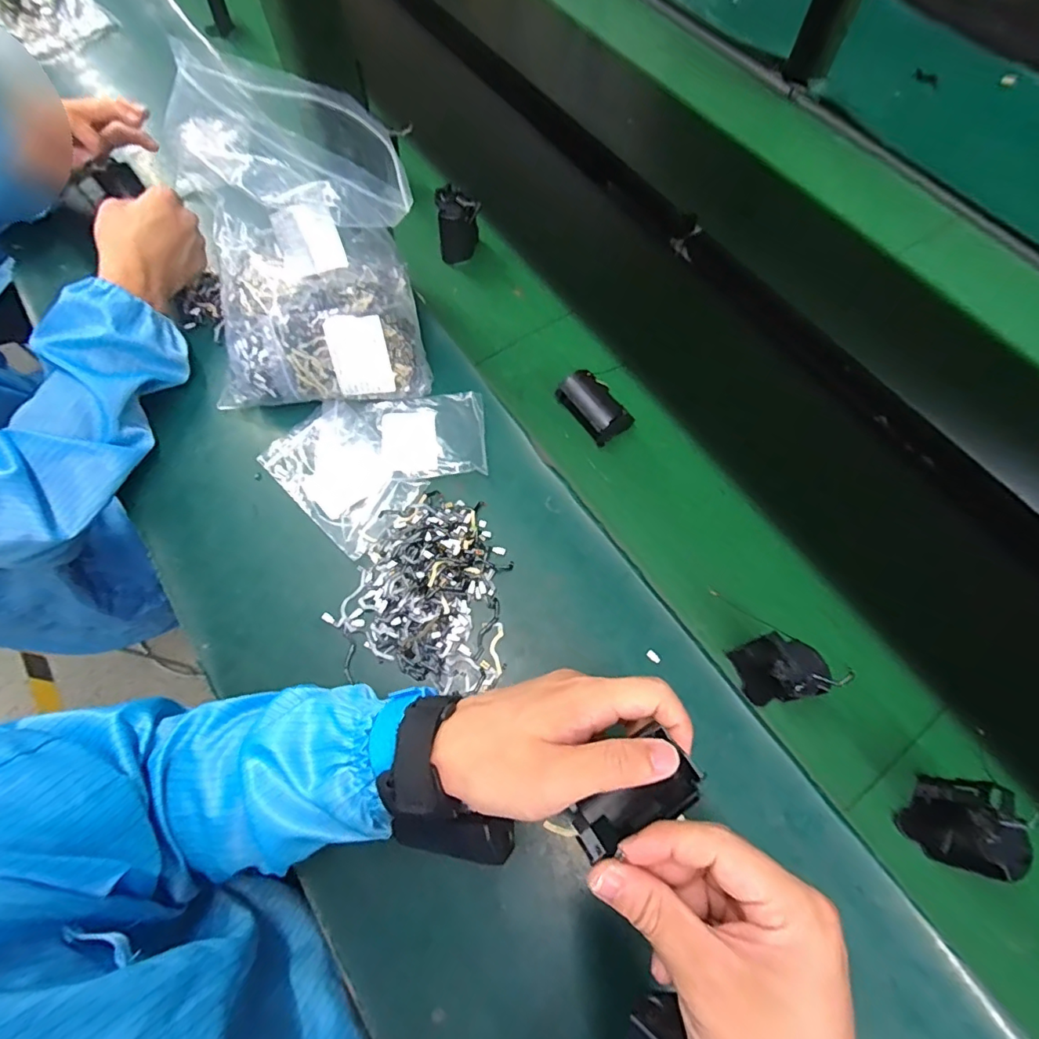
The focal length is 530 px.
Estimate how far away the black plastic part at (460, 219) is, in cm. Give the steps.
Endpoints: (448, 183), (457, 264)
Real size ≈ 9.2 cm
Size in pixels = sqrt((457 - 448)^2 + (264 - 183)^2) = 81 px
Depth = focal length * real size / size in pixels = 530 * 9.2 / 81 = 60.2 cm
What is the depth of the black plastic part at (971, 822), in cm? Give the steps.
Endpoints: (893, 815), (1033, 858)
Real size ≈ 10.2 cm
Size in pixels = sqrt((1033 - 893)^2 + (858 - 815)^2) = 146 px
Depth = focal length * real size / size in pixels = 530 * 10.2 / 146 = 37.0 cm
